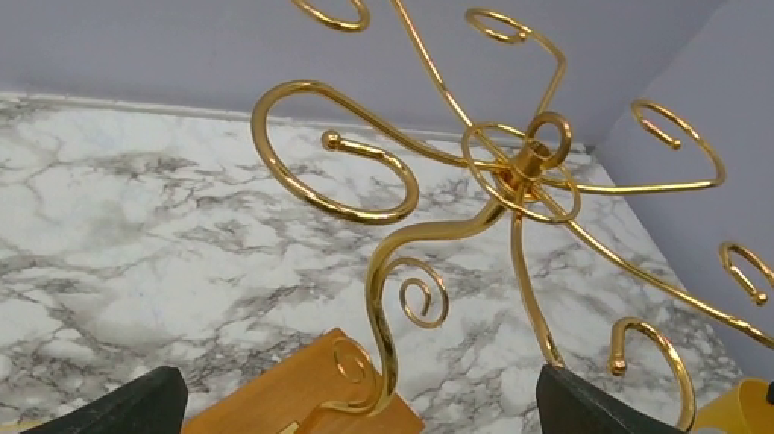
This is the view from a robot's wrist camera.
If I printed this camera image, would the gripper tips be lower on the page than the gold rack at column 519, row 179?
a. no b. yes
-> b.
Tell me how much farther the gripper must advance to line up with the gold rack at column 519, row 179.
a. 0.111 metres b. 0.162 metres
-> a.
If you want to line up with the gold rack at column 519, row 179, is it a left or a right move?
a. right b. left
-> a.
